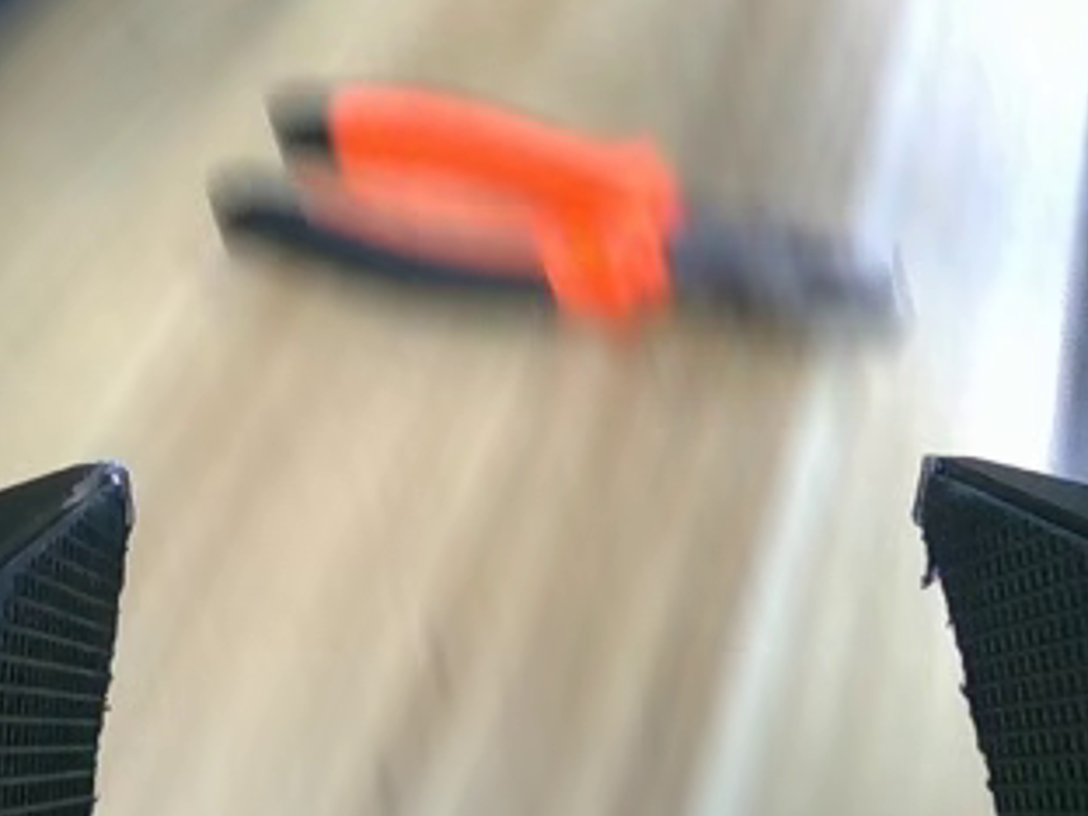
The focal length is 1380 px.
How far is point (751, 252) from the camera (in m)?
0.318
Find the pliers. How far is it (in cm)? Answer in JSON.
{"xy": [413, 183], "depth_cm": 34.3}
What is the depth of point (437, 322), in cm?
31.8
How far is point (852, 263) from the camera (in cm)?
32.1
